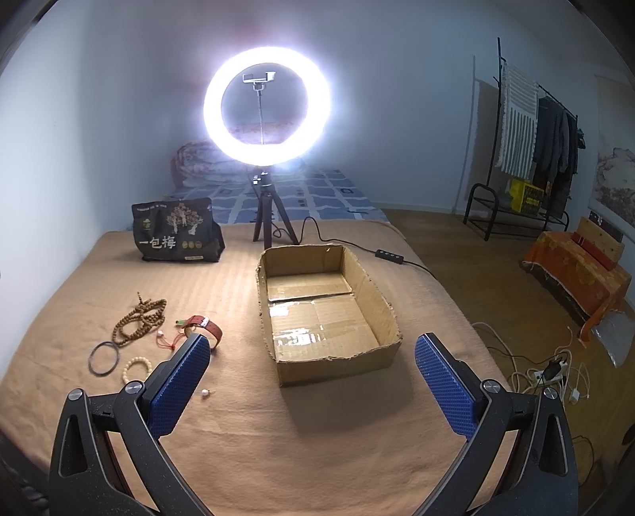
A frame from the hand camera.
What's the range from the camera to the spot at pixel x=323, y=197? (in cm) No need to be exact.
104 centimeters.
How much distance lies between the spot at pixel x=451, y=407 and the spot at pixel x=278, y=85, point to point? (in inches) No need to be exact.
21 inches.
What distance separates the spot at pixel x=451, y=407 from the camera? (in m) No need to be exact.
0.07 meters.
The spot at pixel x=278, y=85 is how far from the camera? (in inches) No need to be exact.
15 inches.
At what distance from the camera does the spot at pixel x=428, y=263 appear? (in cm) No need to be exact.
120 centimeters.
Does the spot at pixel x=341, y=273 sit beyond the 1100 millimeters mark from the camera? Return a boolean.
False
